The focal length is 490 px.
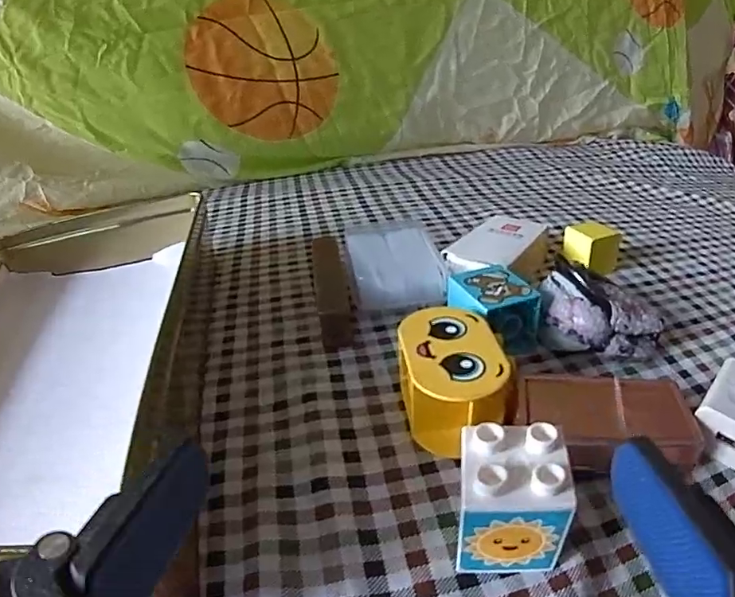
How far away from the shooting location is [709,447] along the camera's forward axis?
6.03 inches

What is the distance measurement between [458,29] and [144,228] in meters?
0.384

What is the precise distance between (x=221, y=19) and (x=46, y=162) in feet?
0.774

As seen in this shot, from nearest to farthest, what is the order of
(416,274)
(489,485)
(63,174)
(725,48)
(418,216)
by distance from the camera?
(489,485) < (416,274) < (418,216) < (63,174) < (725,48)

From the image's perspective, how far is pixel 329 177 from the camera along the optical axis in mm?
514

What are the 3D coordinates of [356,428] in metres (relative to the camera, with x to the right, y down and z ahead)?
(-0.005, 0.053, 0.193)

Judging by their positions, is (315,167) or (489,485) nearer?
(489,485)

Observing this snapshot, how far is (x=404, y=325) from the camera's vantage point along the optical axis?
201 mm

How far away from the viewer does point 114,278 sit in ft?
1.063

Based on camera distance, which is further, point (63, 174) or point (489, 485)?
point (63, 174)

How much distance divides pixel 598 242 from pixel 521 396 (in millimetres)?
149

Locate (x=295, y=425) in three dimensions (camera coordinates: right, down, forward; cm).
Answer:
(-3.0, 5.2, 19.6)

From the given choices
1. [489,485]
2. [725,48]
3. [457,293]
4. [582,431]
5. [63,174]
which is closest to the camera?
[489,485]

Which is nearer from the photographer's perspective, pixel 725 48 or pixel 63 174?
pixel 63 174

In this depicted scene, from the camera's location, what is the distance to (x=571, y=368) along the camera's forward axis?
213 millimetres

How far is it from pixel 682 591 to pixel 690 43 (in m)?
0.831

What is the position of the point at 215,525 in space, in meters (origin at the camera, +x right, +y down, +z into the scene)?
(-0.055, 0.080, 0.153)

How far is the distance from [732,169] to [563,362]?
0.539 metres

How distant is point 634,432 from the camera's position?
5.96 inches

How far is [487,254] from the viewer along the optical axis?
0.880ft

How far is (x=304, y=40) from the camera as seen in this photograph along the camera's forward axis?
0.434 m

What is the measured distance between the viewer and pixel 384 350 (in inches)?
9.41

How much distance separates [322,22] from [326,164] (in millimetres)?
157
